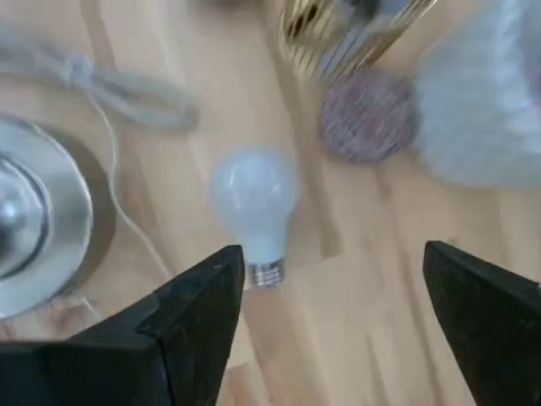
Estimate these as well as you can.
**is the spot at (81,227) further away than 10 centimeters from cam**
Yes

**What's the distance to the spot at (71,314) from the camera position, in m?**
In camera coordinates, the spot at (71,314) has a depth of 0.238 meters.

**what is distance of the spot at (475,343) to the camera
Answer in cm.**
Seen from the camera, the spot at (475,343) lies at a depth of 7.9 centimeters.

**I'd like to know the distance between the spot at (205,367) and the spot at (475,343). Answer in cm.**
The distance of the spot at (205,367) from the spot at (475,343) is about 6.0 centimeters.

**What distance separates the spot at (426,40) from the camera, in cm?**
In this image, the depth of the spot at (426,40) is roughly 23.8 centimeters.

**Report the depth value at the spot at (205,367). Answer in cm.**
Along the camera's viewing axis, the spot at (205,367) is 7.9 centimeters out.

